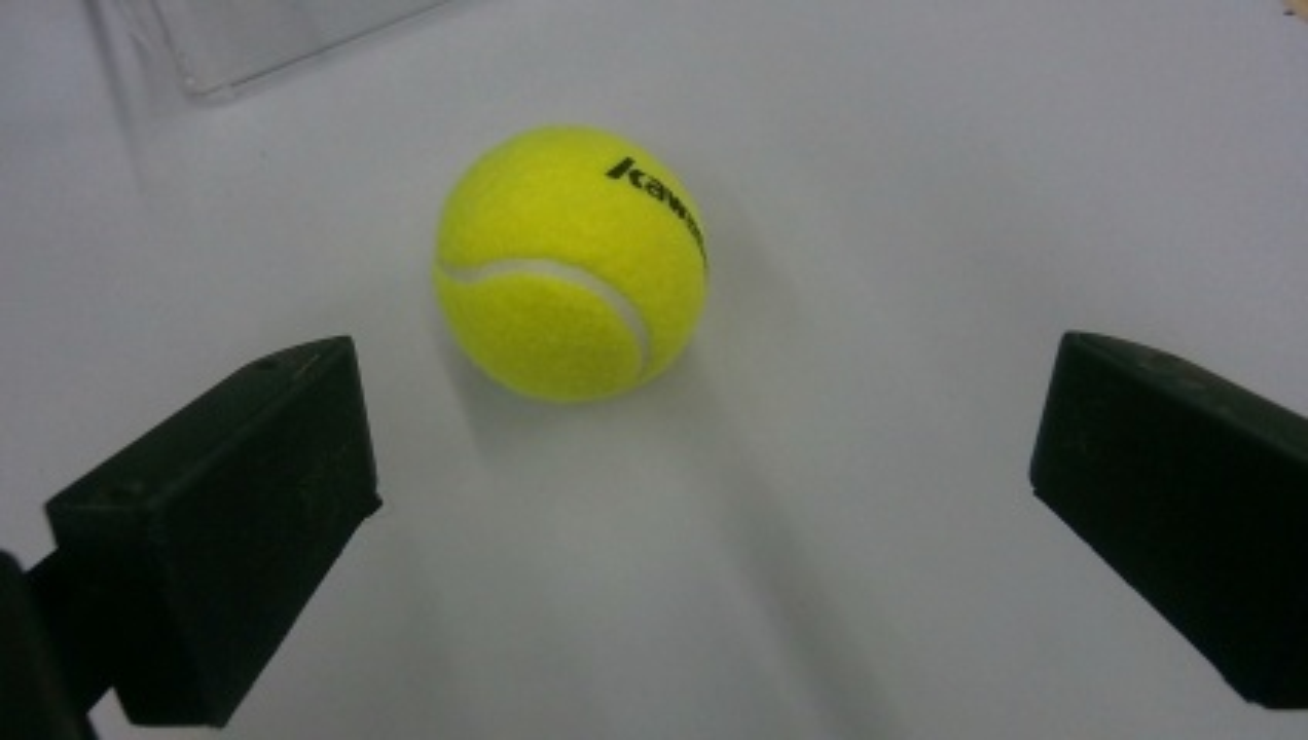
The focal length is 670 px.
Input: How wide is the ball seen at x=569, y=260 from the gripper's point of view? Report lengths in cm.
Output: approximately 5.9 cm
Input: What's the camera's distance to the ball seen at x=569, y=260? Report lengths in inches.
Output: approximately 5.3 in
